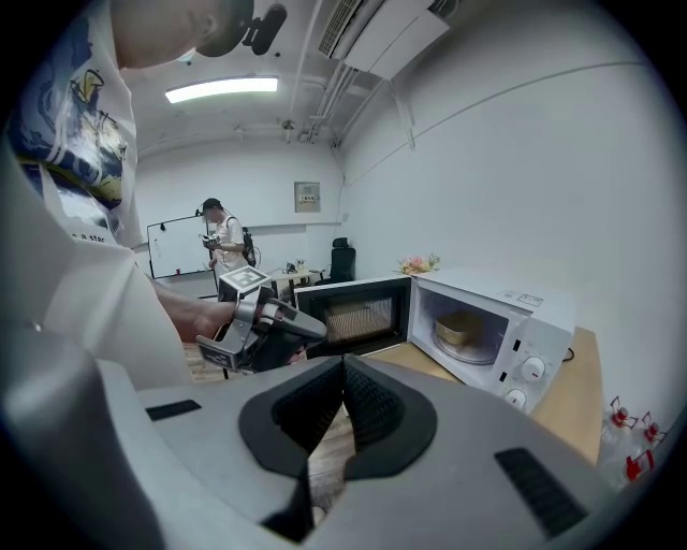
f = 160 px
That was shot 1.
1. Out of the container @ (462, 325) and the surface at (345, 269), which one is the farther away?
The surface at (345, 269)
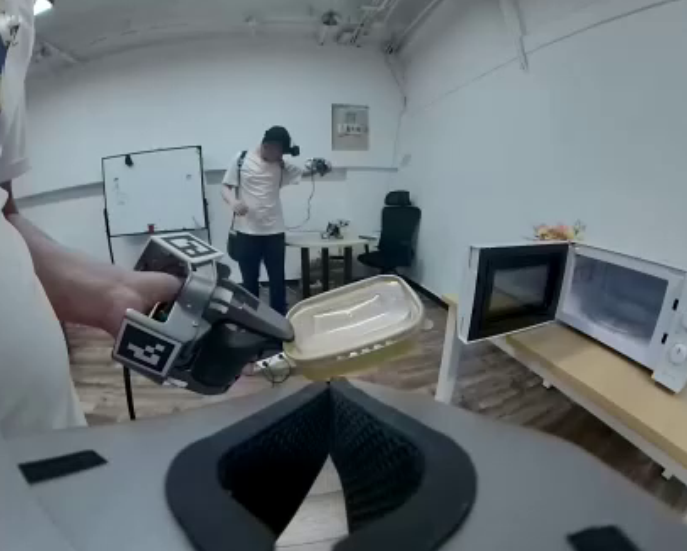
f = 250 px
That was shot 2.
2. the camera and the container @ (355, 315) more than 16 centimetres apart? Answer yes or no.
Yes
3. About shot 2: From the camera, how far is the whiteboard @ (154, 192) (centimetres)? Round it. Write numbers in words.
Two hundred nineteen centimetres
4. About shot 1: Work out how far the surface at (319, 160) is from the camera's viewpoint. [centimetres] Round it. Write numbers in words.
Two hundred sixty-two centimetres
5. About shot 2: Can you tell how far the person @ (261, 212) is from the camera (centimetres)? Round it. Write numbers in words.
One hundred seventy-four centimetres
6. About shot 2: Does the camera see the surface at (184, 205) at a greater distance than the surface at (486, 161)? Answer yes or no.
Yes
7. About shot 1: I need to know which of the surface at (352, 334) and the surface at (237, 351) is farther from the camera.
The surface at (352, 334)
